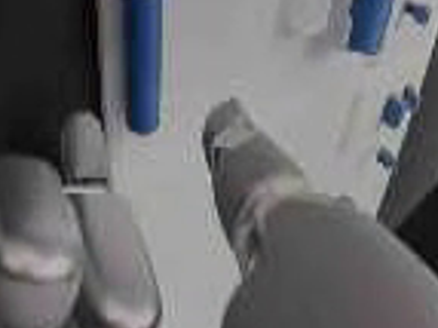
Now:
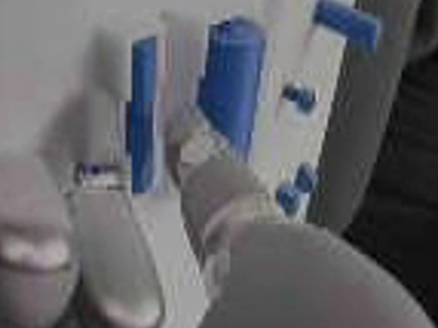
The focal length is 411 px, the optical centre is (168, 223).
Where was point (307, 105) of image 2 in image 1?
[422, 21]
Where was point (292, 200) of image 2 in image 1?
[398, 112]
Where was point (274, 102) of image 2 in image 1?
[397, 13]
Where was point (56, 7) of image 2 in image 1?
out of view
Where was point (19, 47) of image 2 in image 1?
out of view
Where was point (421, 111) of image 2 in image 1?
out of view
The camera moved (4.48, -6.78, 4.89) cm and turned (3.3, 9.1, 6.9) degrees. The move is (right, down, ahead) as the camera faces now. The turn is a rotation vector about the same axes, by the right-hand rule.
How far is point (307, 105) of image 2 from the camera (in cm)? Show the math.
In image 1: (422, 21)
Lens distortion: too large to triangulate
Estimated depth ≈ 23.1 cm
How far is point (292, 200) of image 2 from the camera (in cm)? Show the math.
In image 1: (398, 112)
Lens distortion: too large to triangulate
Estimated depth ≈ 29.4 cm
